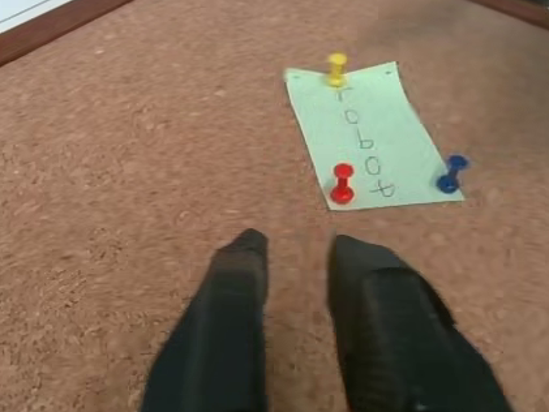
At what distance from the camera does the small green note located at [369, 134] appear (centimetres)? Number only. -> 19.9
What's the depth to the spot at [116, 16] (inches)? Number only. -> 9.4
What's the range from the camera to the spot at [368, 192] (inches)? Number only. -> 7.0
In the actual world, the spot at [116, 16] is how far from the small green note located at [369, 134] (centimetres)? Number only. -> 13.4
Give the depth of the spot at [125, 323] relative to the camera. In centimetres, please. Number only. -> 13.6
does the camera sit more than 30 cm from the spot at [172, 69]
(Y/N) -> N
